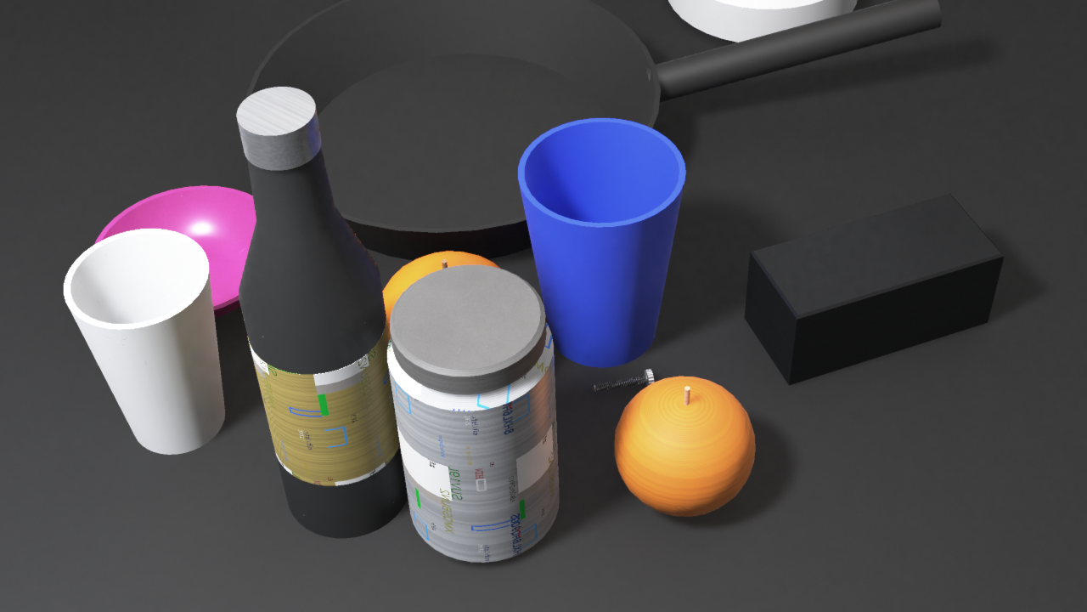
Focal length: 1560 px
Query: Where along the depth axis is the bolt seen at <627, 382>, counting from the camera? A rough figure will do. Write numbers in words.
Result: Thirty-one inches
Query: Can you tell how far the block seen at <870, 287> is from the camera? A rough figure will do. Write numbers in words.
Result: Thirty inches
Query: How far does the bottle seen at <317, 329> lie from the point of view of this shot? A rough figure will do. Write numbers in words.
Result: Twenty-five inches
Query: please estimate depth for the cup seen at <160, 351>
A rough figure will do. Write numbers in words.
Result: Twenty-eight inches
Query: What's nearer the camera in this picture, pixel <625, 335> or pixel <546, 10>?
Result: Pixel <625, 335>
